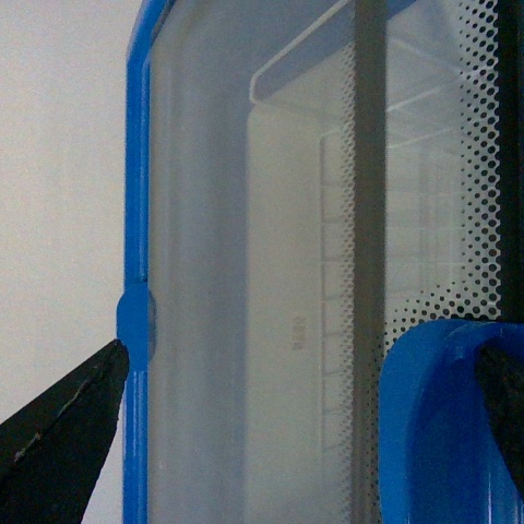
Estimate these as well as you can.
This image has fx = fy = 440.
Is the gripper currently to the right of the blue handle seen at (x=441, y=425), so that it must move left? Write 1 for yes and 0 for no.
0
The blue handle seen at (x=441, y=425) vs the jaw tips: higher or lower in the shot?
lower
